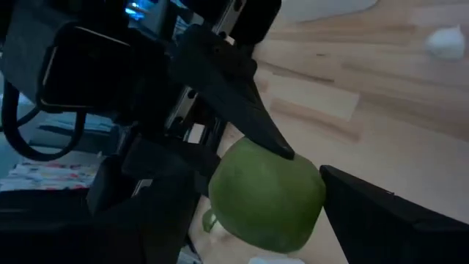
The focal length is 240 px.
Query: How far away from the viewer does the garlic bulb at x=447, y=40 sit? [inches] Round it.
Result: 10 inches.
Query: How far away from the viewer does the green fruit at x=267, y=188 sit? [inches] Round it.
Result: 4 inches.
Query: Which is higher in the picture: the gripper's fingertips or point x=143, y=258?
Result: The gripper's fingertips.
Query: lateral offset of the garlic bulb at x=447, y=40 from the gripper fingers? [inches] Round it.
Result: Right by 8 inches.
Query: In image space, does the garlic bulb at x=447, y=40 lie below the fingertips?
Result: No.
